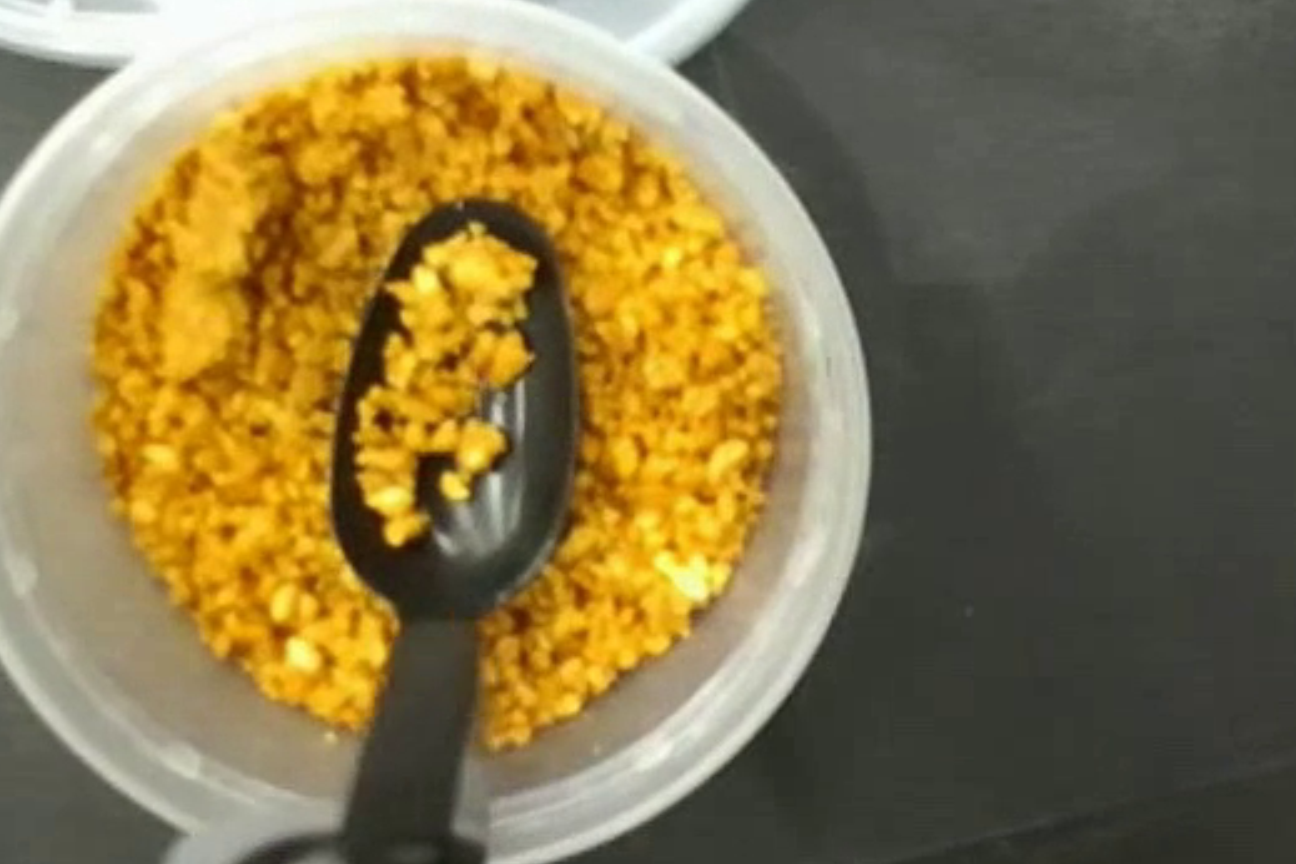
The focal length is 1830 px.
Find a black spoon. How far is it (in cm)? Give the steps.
Pixel: (470, 563)
Endpoints: (336, 520), (554, 548)
Size in the image = sqrt((554 - 336)^2 + (548 - 520)^2) = 220 px
Real size ≈ 3.1 cm
Distance from the camera = focal length * real size / size in the image = 1830 * 3.1 / 220 = 25.8 cm
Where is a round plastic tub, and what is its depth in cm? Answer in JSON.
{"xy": [225, 762], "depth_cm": 24.9}
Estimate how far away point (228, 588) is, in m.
0.263
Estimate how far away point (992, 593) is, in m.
0.295
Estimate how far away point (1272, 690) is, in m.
0.300
